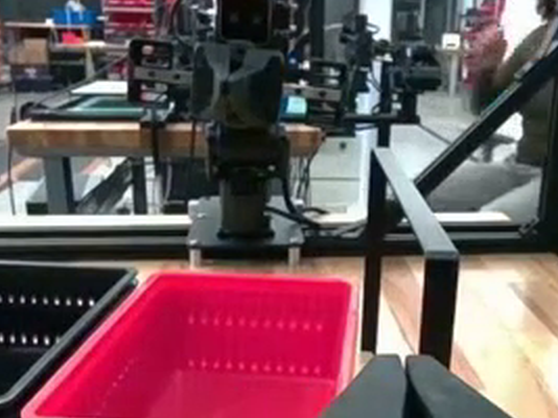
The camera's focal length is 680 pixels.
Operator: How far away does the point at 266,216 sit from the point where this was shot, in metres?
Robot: The depth of the point at 266,216 is 0.77 metres.
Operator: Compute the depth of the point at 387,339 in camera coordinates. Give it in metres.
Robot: Looking through the camera, the point at 387,339 is about 0.55 metres away.
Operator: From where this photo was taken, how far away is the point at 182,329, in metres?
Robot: The point at 182,329 lies at roughly 0.40 metres from the camera.
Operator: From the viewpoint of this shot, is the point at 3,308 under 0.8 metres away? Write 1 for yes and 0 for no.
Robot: 1
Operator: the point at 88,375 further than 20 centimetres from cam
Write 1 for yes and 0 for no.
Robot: 1
